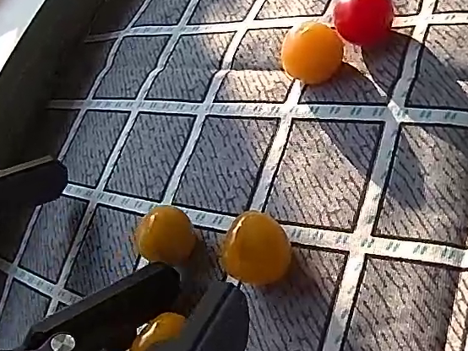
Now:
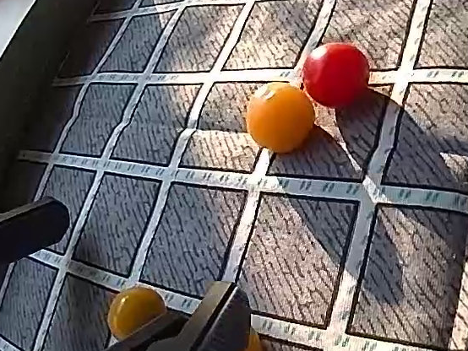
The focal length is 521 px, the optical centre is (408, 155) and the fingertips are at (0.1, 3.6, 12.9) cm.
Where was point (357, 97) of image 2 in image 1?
[382, 37]
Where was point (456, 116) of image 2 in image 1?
out of view
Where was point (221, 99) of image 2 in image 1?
[254, 43]
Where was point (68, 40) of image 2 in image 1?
[99, 1]
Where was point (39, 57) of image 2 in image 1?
[70, 18]
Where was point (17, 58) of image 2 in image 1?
[49, 19]
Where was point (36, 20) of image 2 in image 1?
out of view
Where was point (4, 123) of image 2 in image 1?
[35, 77]
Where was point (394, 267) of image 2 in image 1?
[416, 175]
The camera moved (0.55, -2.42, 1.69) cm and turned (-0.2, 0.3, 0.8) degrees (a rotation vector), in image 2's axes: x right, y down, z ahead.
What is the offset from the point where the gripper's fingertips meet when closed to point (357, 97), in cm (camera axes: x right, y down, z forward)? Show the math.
Same point in image 1: (382, 37)
Lens distortion: small
Corrected for the turn = (382, 37) rotated by (0.2, -0.3, -0.8) degrees = (378, 35)
Disparity in y = 35 − 97 = -62 px
Pixels from centre = 35 − 155 = -120 px
Depth = (focal length × move down − pixels from centre × move ahead) ÷ disparity = (521 × (-2.42) − (-120) × 1.69) ÷ (-62) = (-1260.82 − (-202.8)) ÷ (-62) = -1058.02 ÷ (-62) = 17.1 cm
Right of the camera = (x − centre x) × depth ÷ focal length = (357 − 408) × 17.1 ÷ 521 = -1.7 cm
Down from the camera = (y − centre y) × depth ÷ focal length = (97 − 155) × 17.1 ÷ 521 = -1.9 cm
Offset = (right, down, depth) − fingertips = (-1.7, -1.9, 17.1) − (0.1, 3.6, 12.9) = (-1.8, -5.5, 4.2) cm
Between the fingers? no
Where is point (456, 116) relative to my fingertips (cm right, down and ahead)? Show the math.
Same point in image 1: out of view, so can't triangulate
Depth by eye ≈ 15.3 cm
Right of the camera = (x − centre x) × depth ÷ focal length = (456 − 408) × 15.3 ÷ 521 = 1.4 cm
Down from the camera = (y − centre y) × depth ÷ focal length = (116 − 155) × 15.3 ÷ 521 = -1.1 cm
Offset = (right, down, depth) − fingertips = (1.4, -1.1, 15.3) − (0.1, 3.6, 12.9) = (1.3, -4.7, 2.4) cm
Between the fingers? no
